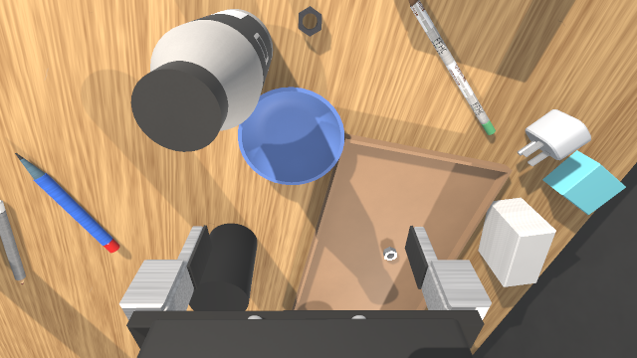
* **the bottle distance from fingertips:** 3.1 inches
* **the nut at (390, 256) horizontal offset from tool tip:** right 3.3 inches
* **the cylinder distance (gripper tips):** 5.7 inches
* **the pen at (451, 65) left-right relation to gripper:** right
